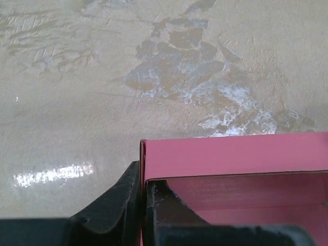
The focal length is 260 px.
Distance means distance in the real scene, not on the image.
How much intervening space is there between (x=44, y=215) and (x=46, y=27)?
154 millimetres

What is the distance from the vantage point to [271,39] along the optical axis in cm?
22.9

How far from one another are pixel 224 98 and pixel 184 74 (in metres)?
0.038

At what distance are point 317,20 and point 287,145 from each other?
18.1 cm

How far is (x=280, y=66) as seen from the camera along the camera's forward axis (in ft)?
0.728

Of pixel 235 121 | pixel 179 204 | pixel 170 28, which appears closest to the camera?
pixel 179 204

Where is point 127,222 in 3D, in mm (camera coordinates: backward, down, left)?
(-74, 28, 10)

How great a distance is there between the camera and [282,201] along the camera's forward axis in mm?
188

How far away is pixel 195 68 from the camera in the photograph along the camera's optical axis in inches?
8.59

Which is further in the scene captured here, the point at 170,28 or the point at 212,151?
the point at 170,28

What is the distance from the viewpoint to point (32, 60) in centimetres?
21.4

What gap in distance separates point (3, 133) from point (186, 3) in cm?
18.7

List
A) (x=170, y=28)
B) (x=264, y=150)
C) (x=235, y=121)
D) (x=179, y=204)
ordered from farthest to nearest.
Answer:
(x=170, y=28)
(x=235, y=121)
(x=264, y=150)
(x=179, y=204)

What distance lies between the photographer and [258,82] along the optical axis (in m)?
0.217

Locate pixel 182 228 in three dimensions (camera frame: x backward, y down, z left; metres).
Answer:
(-0.033, 0.013, -0.002)

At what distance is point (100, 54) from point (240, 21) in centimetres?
12.5

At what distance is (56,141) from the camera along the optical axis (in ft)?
0.646

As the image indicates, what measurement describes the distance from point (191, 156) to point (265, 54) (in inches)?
6.03

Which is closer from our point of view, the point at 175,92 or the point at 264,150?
the point at 264,150

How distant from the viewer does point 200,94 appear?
0.212 m

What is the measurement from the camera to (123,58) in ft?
0.714

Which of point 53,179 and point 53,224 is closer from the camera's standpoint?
point 53,224

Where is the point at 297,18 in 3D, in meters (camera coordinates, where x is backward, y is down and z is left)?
(-0.236, -0.093, -0.119)
